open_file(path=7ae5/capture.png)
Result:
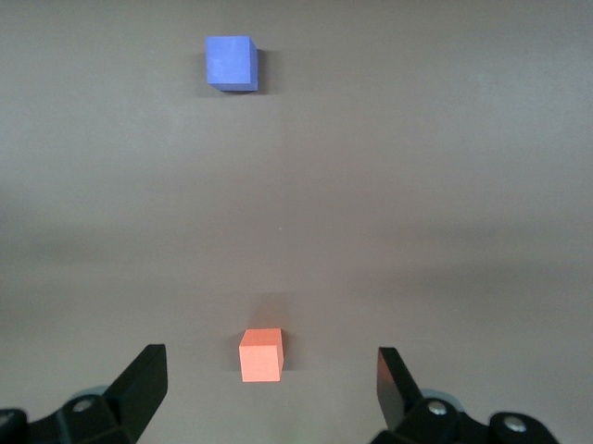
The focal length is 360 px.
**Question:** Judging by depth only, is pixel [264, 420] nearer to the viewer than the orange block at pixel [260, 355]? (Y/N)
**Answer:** N

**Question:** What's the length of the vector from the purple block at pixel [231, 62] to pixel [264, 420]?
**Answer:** 60.6 cm

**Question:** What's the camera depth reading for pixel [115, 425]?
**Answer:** 10.8 cm

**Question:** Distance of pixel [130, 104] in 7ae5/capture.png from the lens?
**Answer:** 55.6 cm

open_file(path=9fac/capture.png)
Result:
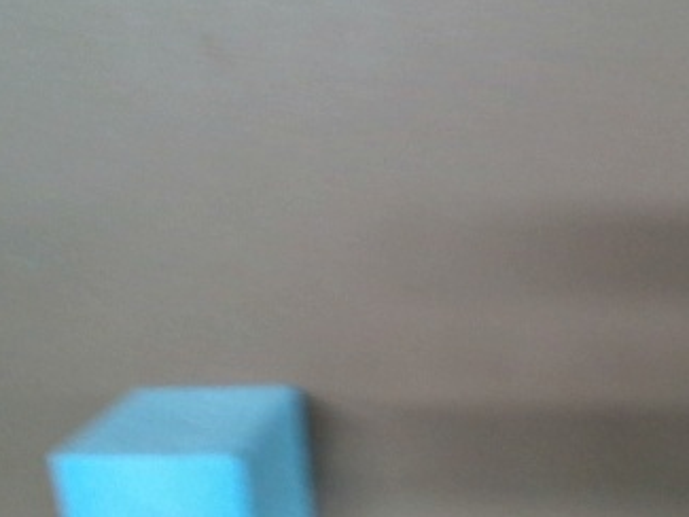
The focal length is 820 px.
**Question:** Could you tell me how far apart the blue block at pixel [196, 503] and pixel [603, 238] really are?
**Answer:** 15.6 cm

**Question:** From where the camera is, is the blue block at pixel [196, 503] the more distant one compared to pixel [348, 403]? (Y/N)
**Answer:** N

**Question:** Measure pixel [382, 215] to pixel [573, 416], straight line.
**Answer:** 10.1 cm

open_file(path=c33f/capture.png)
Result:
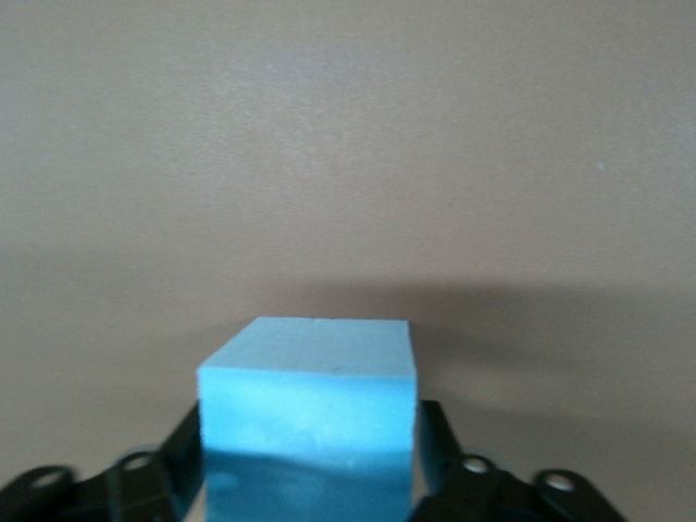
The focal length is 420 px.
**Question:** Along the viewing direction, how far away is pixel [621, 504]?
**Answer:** 17.0 cm

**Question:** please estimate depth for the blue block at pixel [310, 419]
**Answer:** 12.1 cm

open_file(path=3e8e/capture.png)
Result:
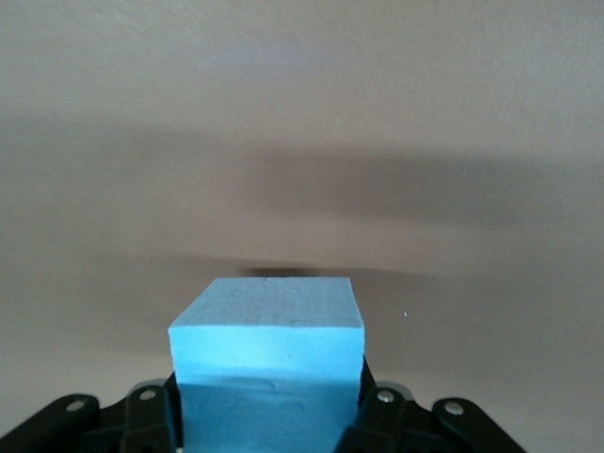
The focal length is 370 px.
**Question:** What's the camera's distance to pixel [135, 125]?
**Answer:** 17.2 cm

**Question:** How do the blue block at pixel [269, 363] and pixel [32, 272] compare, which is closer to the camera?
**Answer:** the blue block at pixel [269, 363]

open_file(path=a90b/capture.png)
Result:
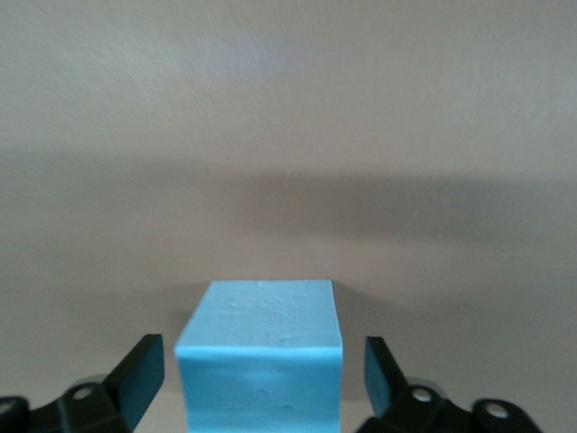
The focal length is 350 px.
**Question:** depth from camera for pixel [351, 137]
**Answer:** 16.4 cm

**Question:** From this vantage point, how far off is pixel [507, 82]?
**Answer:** 15.7 cm

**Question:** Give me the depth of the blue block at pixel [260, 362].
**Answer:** 12.1 cm

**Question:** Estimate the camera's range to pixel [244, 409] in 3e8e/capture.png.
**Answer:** 13.0 cm

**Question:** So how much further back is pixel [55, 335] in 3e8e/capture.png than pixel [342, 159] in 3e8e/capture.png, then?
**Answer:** 3.6 cm

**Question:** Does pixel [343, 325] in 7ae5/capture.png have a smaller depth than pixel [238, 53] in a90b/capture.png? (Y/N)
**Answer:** N

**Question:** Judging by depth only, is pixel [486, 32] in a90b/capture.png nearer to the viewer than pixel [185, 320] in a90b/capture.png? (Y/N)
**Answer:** Y

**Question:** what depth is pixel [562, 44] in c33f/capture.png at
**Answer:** 15.4 cm

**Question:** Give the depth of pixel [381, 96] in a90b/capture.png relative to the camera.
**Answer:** 16.0 cm

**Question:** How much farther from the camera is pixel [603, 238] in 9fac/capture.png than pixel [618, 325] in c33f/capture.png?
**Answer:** 11.2 cm

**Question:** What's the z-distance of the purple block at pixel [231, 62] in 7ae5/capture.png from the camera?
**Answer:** 47.9 cm

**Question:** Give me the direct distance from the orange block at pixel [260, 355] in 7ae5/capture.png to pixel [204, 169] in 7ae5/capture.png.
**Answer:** 30.9 cm

